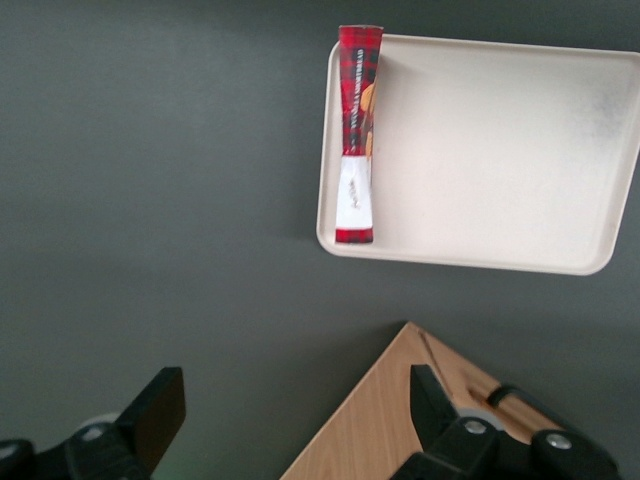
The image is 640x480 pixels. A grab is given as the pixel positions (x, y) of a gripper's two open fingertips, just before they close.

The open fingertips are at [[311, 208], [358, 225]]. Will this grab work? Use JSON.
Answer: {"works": false, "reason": "finger_hits_object"}

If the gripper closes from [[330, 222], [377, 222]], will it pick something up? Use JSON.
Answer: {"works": false, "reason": "off_balance"}

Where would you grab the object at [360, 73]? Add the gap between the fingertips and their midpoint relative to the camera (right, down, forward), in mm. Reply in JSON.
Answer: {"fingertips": [[332, 142], [380, 142]], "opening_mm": 51, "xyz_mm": [36, -109, 413]}

